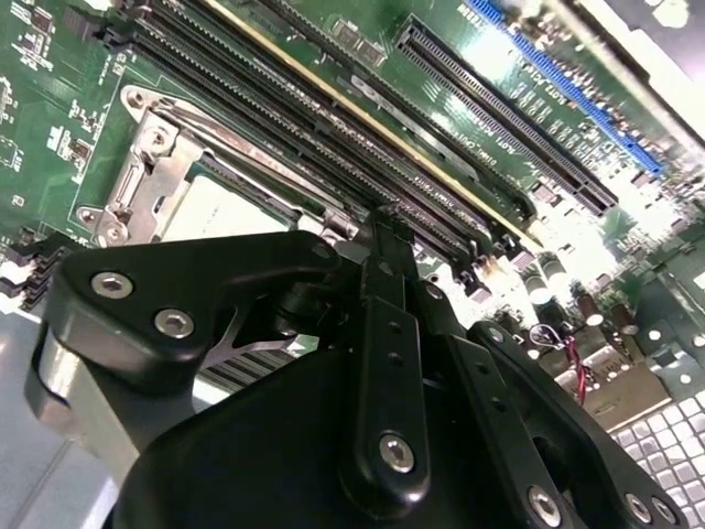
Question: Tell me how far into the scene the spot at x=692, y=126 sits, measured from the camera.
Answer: I'd estimate 6.9 centimeters.

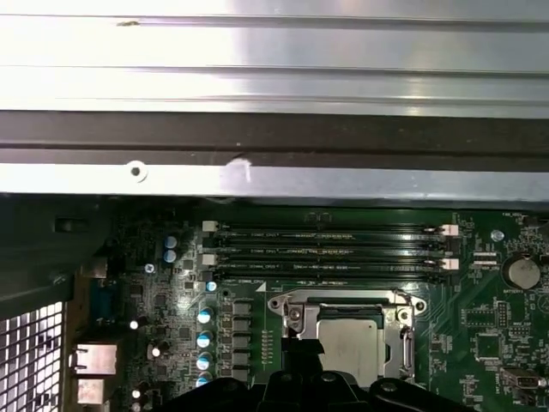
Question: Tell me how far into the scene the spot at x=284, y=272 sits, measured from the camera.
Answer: I'd estimate 22.0 centimeters.

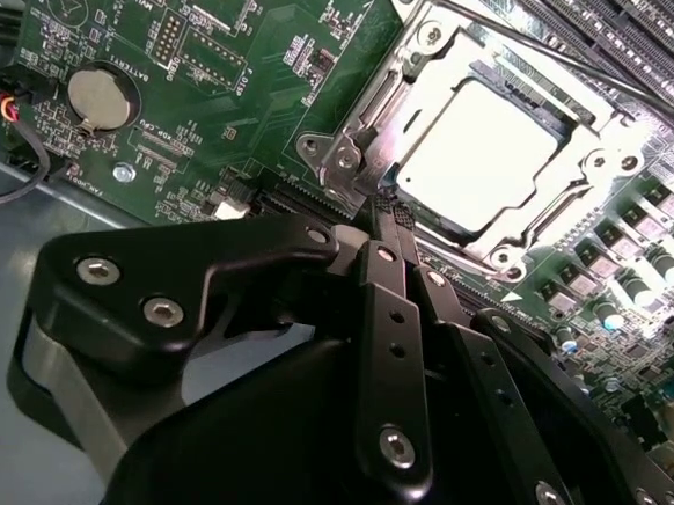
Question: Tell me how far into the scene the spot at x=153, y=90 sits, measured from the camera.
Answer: I'd estimate 15.2 centimeters.

